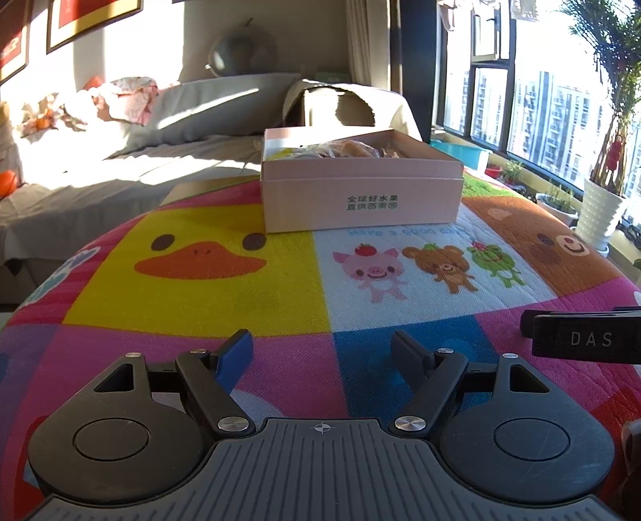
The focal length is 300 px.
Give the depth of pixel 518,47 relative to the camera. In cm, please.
Approx. 181.8 centimeters.
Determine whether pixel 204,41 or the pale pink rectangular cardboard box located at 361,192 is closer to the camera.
The pale pink rectangular cardboard box located at 361,192.
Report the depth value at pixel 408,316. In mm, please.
Approx. 183 millimeters.
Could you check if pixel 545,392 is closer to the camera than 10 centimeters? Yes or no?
Yes.
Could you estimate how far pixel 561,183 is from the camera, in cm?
Approx. 167.6 centimeters.
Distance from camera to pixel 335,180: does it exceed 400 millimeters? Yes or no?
No.
